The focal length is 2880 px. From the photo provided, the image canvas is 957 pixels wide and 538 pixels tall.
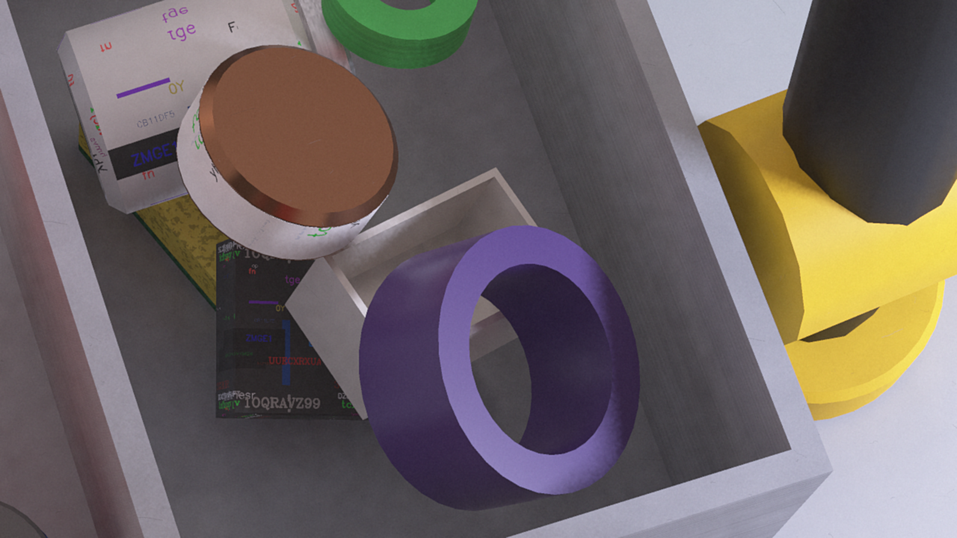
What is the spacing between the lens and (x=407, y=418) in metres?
1.108

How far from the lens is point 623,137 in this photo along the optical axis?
1.207m

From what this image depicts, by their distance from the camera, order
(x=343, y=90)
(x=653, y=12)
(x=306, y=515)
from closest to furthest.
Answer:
(x=343, y=90) < (x=306, y=515) < (x=653, y=12)

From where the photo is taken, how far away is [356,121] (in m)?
1.155

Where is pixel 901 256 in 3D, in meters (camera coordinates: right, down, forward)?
(0.172, -0.005, 1.169)

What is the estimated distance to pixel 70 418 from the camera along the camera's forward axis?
1207 mm

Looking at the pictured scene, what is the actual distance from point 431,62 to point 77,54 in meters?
0.146

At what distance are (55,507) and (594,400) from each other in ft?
0.812

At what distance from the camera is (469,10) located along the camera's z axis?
3.886ft

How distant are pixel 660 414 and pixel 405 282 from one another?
0.185m

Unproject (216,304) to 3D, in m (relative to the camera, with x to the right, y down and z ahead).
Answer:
(-0.112, 0.015, 1.235)

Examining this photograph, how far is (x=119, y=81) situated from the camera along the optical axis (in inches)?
46.45

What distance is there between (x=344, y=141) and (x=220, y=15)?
89 millimetres

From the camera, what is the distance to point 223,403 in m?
1.221

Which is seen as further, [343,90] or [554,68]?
[554,68]

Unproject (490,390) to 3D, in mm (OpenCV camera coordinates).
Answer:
(5, 54, 1279)

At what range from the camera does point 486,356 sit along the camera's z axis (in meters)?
1.285

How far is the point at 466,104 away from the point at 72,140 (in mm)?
181

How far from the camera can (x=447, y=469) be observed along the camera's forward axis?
111.1cm

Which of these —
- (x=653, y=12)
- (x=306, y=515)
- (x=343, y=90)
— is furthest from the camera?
(x=653, y=12)

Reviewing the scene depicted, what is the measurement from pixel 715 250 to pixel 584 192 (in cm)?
15.6

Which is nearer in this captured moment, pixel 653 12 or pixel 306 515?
pixel 306 515
